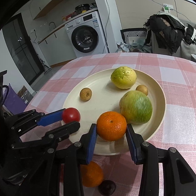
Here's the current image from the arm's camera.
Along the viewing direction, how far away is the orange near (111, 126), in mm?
That's 102 millimetres.
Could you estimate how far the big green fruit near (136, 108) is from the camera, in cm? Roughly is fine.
11 centimetres from the camera.
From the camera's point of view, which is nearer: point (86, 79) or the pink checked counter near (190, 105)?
The pink checked counter near (190, 105).
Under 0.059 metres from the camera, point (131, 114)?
no
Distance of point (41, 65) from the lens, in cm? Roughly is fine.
Depth: 201 centimetres.
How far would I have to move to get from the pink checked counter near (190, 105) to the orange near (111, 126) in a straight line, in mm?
About 166 millimetres.
